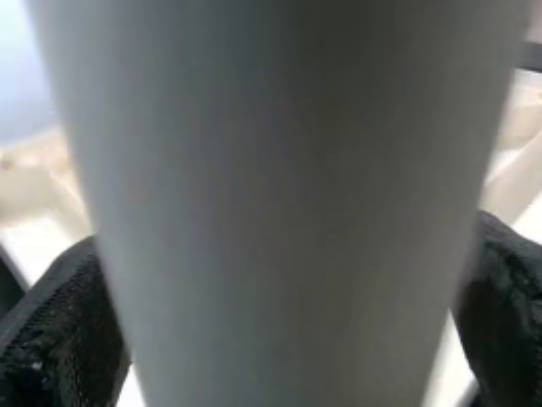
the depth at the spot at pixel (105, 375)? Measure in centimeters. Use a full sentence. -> From where the picture was taken, the spot at pixel (105, 375) is about 7.2 centimeters away.
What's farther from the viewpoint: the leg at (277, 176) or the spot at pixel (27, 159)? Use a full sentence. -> Comparing the leg at (277, 176) with the spot at pixel (27, 159), the object at greater depth is the spot at pixel (27, 159).
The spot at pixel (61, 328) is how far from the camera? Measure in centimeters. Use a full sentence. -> The spot at pixel (61, 328) appears at a camera distance of 6.2 centimeters.
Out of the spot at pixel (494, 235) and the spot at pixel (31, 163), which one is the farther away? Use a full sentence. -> Seen from the camera, of the spot at pixel (494, 235) and the spot at pixel (31, 163) the further one is the spot at pixel (31, 163).
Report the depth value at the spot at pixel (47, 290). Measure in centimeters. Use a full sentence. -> As far as I can tell, the spot at pixel (47, 290) is 6.6 centimeters from the camera.
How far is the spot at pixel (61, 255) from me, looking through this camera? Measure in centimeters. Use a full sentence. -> The depth at the spot at pixel (61, 255) is 7.5 centimeters.
